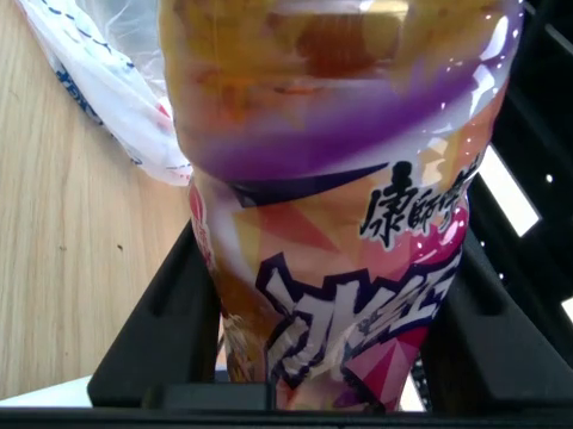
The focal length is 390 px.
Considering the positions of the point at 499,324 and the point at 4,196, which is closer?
the point at 499,324

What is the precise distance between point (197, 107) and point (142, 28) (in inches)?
17.74

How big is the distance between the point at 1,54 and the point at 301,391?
23.9 cm

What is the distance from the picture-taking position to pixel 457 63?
0.058 meters

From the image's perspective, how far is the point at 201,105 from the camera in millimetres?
64

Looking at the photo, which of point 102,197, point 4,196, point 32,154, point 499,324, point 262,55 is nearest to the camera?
point 262,55

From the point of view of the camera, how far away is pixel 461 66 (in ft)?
0.191

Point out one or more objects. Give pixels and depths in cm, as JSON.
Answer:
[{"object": "bottle", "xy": [345, 192], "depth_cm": 6.4}, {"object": "bag", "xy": [106, 84], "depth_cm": 26.2}]

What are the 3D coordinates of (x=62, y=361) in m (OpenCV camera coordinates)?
(-0.102, 0.068, 0.177)

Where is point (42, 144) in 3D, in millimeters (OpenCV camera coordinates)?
(-139, -40, 221)

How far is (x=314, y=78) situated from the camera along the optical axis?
5.6 centimetres

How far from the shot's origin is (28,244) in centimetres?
18.2

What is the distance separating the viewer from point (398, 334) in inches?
3.20

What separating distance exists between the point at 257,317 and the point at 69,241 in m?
0.177

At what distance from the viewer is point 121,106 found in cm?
27.5

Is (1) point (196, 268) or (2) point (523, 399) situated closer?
(2) point (523, 399)

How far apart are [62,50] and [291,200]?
25.0 cm

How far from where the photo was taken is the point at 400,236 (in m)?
0.069
